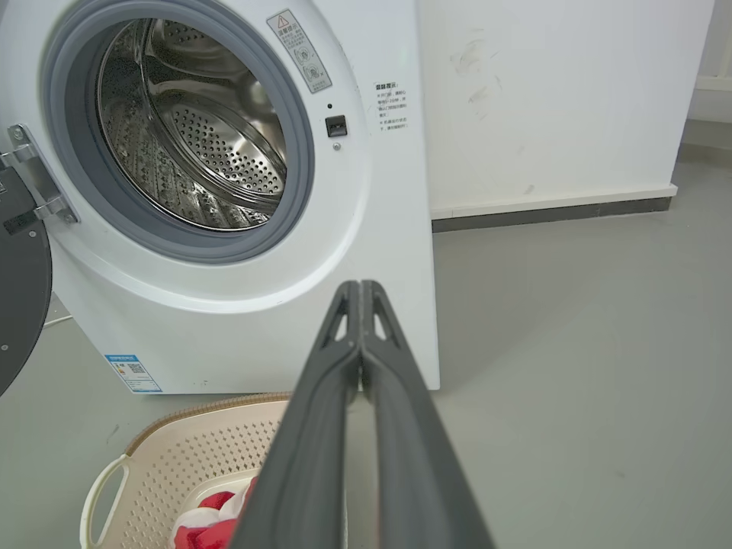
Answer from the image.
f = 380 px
Prompt: Of the spot at (496,146) and the spot at (219,113), is the latter farther from the camera?
(A) No
(B) Yes
Response: (A)

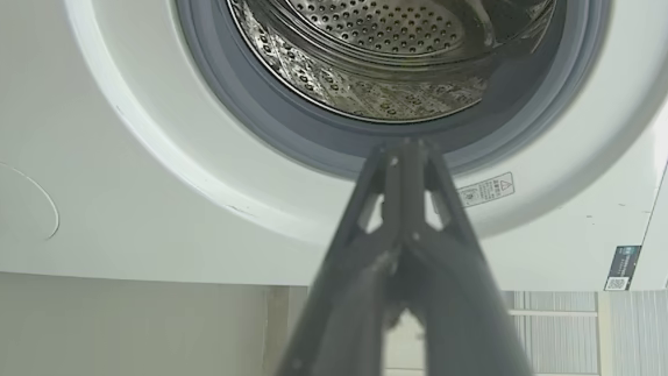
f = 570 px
Prompt: Of the spot at (72,303) and the spot at (210,135), is the latter farther from the camera?
(A) No
(B) Yes
Response: (A)

